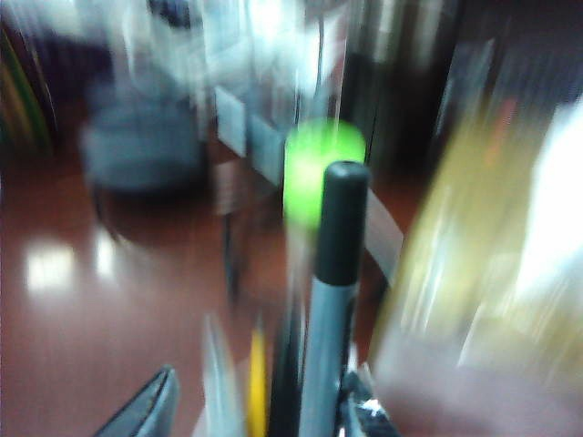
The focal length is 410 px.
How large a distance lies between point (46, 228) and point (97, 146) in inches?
3.13

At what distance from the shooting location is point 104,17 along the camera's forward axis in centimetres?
43.8

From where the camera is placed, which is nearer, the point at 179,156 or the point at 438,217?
the point at 438,217

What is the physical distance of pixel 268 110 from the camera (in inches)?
16.43

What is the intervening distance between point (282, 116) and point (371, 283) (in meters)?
0.198

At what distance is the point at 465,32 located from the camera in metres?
0.303

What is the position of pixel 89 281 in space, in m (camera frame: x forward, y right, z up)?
(0.299, -0.149, -0.046)

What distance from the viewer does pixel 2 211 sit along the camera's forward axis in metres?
0.352

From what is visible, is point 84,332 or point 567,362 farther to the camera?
point 84,332

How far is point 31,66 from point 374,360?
37.2 cm

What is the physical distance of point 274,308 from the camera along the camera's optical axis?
0.284 metres

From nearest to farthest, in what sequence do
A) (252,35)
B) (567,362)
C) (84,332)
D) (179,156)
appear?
(567,362), (84,332), (179,156), (252,35)

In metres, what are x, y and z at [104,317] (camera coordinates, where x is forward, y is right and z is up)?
(0.278, -0.128, -0.067)

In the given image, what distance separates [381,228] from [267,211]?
97 mm

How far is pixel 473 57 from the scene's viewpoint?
31.9 centimetres

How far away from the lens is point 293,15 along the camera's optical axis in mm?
602

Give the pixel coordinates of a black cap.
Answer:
(332, 273)

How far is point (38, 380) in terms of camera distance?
24.6 cm
